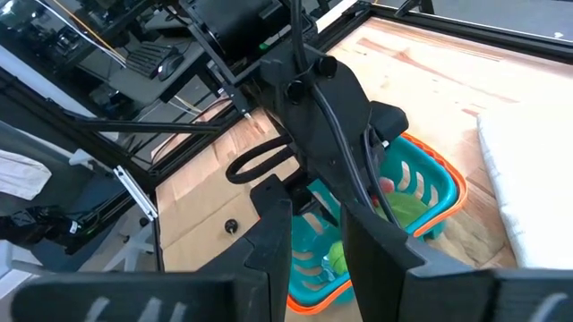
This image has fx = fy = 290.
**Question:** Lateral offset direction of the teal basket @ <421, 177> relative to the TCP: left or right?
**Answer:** right

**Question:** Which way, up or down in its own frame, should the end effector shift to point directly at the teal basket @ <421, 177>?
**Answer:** down

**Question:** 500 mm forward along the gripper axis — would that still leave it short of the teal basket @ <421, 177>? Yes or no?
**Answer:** no

